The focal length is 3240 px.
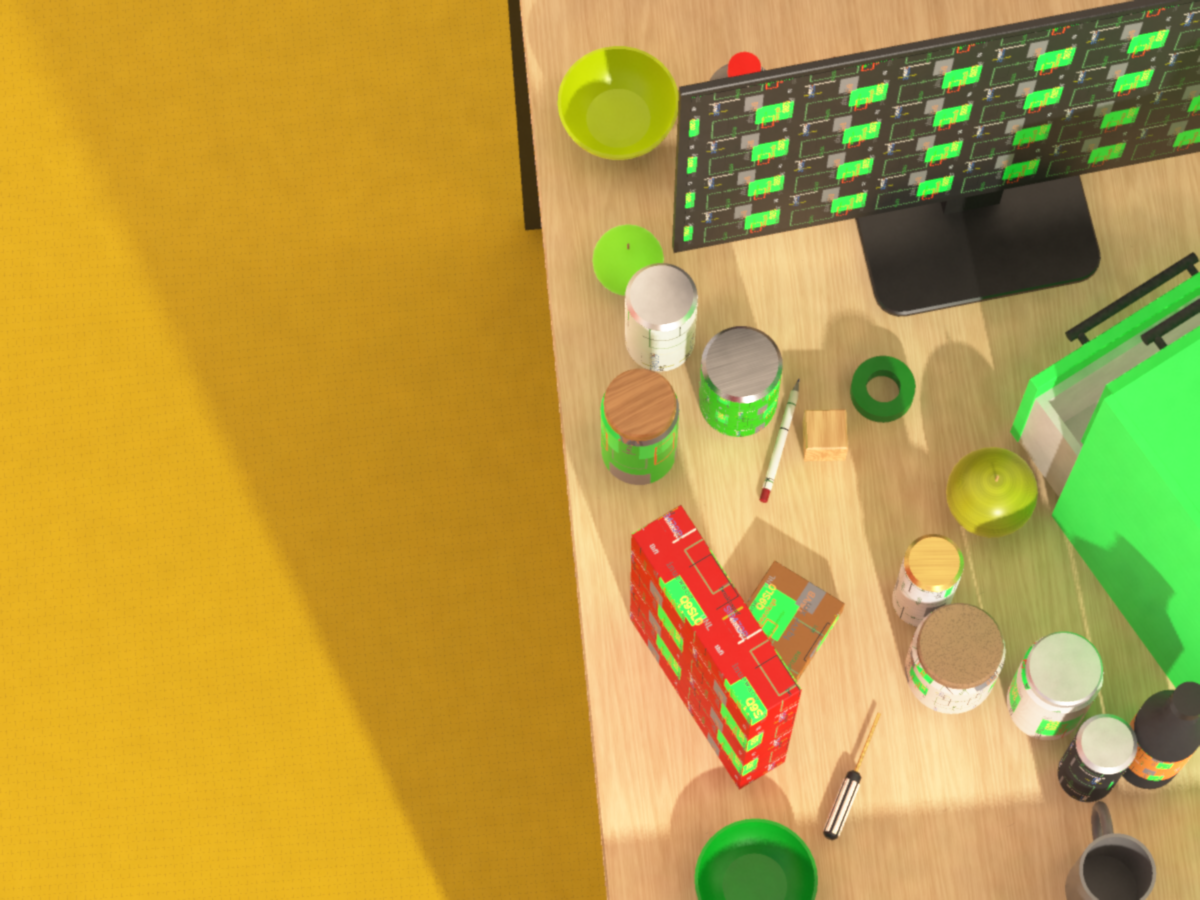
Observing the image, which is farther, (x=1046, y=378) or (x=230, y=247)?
(x=230, y=247)

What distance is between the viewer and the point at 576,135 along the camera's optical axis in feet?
10.169

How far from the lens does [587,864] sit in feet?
12.410

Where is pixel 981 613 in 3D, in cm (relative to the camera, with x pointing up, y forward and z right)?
(-14.5, 287.6, 33.9)

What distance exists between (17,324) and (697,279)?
1.218 meters

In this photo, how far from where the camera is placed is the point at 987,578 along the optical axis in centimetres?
298.9

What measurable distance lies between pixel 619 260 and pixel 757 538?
0.950 feet

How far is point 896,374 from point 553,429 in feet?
3.198

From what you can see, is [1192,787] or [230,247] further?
[230,247]

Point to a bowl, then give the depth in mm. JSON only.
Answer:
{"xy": [618, 102], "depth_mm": 3130}

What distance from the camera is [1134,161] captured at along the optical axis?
3028 millimetres

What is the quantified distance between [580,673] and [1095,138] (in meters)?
1.158

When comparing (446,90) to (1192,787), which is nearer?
(1192,787)

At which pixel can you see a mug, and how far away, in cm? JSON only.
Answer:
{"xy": [1111, 864], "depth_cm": 290.4}

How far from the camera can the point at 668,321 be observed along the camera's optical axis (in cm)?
293.7

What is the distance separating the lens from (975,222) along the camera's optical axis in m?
3.085

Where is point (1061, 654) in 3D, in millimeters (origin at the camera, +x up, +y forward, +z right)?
(-179, 2827, 403)

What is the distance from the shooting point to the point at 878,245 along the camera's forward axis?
3078 mm

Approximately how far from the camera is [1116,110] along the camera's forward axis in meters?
2.894
